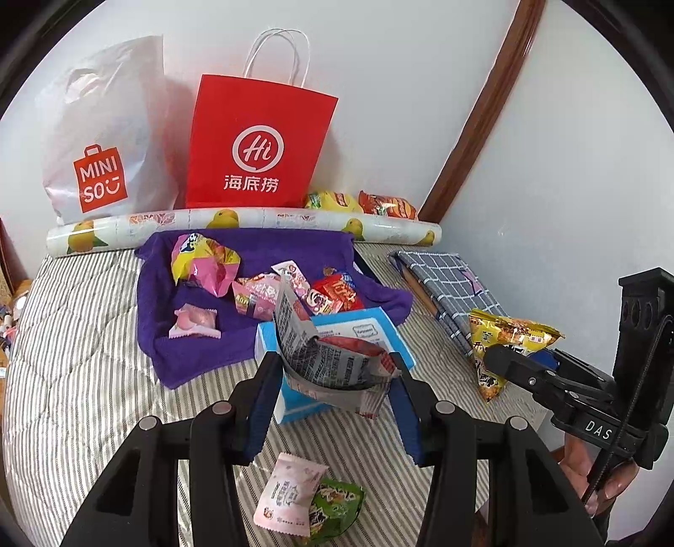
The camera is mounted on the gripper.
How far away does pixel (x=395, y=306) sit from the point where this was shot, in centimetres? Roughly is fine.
Approx. 37 centimetres
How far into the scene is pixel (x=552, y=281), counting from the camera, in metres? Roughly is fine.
Approx. 0.47 metres
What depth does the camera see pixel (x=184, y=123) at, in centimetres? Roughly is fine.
Approx. 34 centimetres
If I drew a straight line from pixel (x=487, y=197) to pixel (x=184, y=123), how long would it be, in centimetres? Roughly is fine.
Approx. 76 centimetres
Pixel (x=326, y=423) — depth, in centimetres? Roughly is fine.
Approx. 25 centimetres
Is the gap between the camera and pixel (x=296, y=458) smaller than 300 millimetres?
Yes
